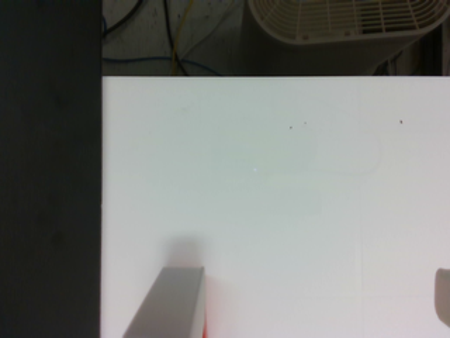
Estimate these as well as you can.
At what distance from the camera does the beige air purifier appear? 837 millimetres from the camera.
